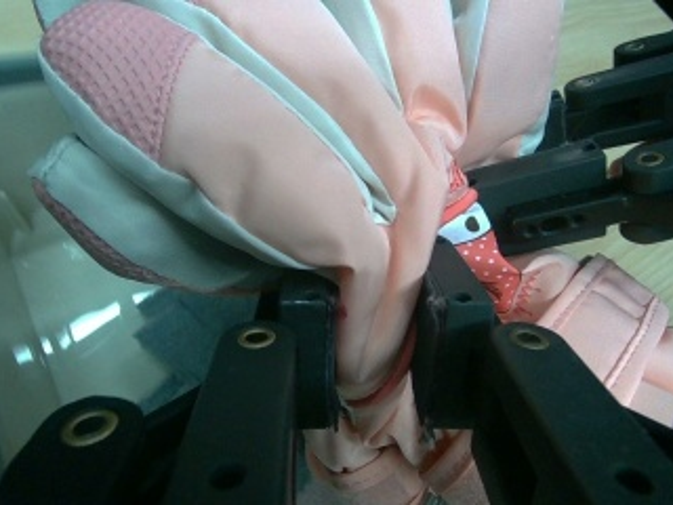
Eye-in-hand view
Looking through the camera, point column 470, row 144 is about 10 cm away.
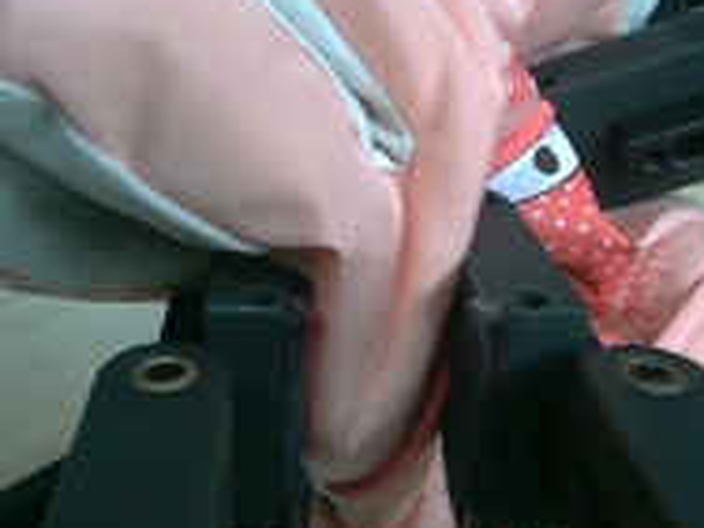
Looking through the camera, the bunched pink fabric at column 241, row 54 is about 7 cm away.
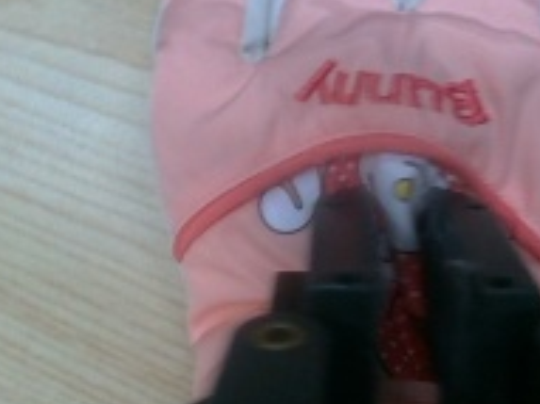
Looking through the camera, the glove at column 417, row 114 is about 10 cm away.
